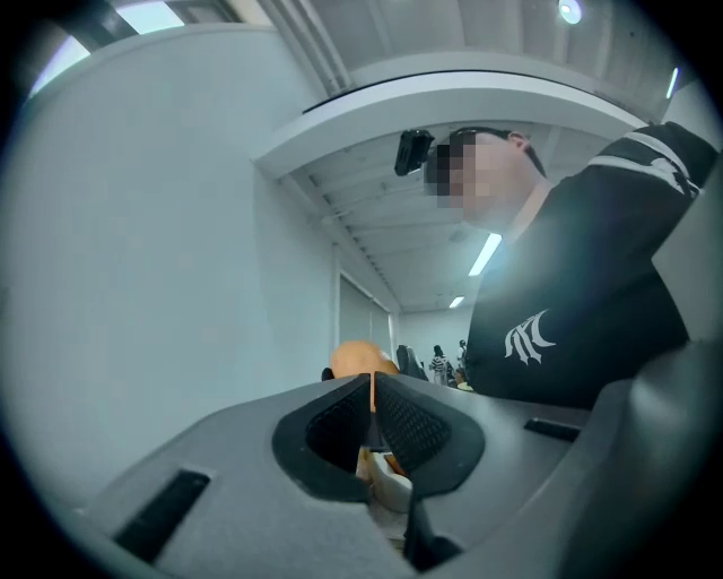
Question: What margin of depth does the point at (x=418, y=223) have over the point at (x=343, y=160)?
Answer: 0.75 m.

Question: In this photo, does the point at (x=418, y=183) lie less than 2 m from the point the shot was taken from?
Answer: Yes.

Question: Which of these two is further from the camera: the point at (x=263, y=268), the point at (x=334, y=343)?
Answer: The point at (x=334, y=343).

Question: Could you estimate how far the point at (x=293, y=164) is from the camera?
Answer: 0.90 m.

